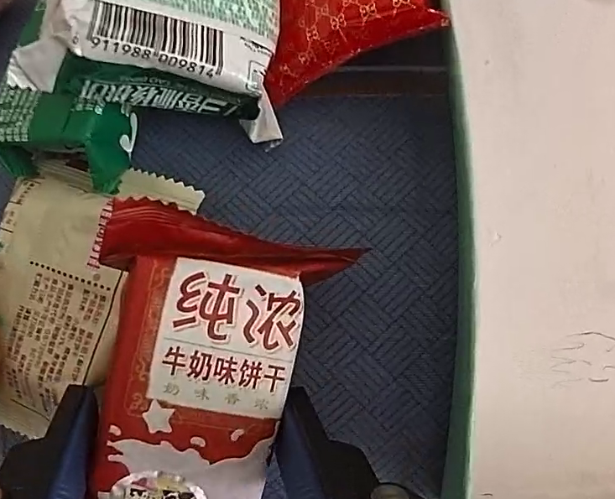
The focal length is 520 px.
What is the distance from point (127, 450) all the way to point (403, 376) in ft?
0.23

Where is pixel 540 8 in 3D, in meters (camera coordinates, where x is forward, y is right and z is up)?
(0.146, 0.082, 0.077)

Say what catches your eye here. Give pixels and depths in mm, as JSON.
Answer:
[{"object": "red milk biscuit pack", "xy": [205, 386], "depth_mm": 102}, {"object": "pale green-and-silver pack", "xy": [171, 8], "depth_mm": 111}, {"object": "cream wrapper", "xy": [54, 319], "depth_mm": 121}, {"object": "green-rimmed white tray", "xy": [562, 204], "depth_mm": 133}]

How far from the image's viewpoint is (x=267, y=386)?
0.11 meters

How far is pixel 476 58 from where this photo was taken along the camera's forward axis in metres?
0.14

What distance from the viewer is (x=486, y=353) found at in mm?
127

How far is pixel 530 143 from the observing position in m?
0.14

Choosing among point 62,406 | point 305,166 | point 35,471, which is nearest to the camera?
point 35,471

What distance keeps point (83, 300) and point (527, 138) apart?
0.13 m

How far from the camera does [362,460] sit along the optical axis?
93mm

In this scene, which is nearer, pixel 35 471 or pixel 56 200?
pixel 35 471

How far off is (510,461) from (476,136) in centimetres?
8.7

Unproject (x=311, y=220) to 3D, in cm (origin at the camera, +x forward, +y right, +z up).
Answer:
(14.0, 0.1, 0.8)

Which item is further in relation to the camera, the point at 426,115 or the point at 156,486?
the point at 426,115

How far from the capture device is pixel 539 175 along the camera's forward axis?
13.5 centimetres

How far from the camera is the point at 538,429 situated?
0.12 metres

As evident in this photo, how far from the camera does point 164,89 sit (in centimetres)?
12.0
